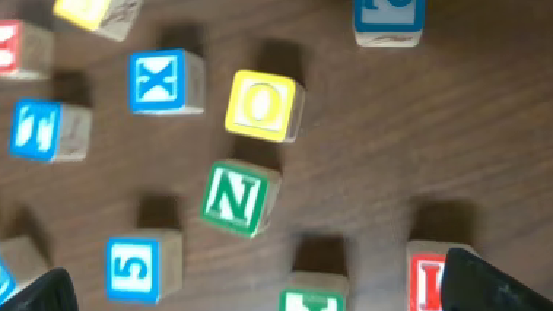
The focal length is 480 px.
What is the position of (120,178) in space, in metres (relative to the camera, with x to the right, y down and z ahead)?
(-0.092, 0.014, 0.274)

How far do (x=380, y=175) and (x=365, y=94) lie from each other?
0.042 meters

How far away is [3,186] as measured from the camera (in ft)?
0.955

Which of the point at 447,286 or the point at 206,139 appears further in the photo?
the point at 206,139

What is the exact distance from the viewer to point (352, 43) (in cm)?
24.8

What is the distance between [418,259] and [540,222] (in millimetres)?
66

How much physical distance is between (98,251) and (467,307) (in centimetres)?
23.6

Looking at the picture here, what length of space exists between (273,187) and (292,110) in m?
0.040

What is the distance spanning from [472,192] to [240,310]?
0.134 meters

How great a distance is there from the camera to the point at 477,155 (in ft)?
0.773

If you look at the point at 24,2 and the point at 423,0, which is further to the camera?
the point at 24,2

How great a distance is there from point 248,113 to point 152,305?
5.02 inches

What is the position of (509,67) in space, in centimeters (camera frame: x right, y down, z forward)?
(11.2, -4.2, 23.3)

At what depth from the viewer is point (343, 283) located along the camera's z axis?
9.23 inches

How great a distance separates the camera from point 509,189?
23.3 cm

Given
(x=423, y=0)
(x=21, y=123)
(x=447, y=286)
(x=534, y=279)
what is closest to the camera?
(x=447, y=286)

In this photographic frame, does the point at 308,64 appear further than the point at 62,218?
No

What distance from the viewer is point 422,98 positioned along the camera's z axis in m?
0.241

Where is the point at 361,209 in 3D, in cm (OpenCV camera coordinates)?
(4.3, 2.7, 24.6)

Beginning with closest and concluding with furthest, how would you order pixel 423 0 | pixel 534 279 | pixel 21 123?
pixel 423 0, pixel 534 279, pixel 21 123

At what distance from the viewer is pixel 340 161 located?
24.9cm

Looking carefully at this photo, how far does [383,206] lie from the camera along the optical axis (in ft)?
0.801

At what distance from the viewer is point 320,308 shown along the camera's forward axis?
0.219 metres
